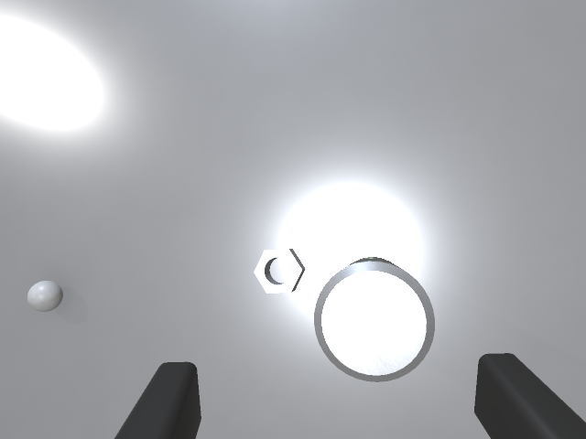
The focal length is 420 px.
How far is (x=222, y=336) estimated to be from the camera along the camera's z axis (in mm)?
335

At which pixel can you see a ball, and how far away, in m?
(45, 295), 0.341 m

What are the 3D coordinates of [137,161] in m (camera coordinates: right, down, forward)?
(-0.132, -0.049, 0.359)

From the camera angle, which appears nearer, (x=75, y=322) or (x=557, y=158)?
(x=557, y=158)

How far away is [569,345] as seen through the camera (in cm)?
28.9

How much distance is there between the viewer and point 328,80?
0.333m

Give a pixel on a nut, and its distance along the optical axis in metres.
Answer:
(267, 277), 0.319 metres

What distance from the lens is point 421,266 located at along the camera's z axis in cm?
31.0

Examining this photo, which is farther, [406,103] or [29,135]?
[29,135]

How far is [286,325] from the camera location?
326 mm

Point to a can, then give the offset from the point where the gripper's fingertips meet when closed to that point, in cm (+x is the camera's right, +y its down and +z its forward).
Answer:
(374, 320), offset (2.5, 0.3, 8.3)

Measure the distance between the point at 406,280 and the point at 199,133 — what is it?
0.760 ft

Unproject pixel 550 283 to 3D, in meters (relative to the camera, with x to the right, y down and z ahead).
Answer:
(0.179, 0.044, 0.294)

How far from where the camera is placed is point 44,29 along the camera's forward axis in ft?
1.266

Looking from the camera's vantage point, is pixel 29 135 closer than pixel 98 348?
No

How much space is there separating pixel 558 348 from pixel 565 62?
0.662 feet

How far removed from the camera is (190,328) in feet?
1.115

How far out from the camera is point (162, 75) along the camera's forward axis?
36.1 cm

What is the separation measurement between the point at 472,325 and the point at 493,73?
7.25 inches

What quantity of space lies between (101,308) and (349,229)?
218 millimetres
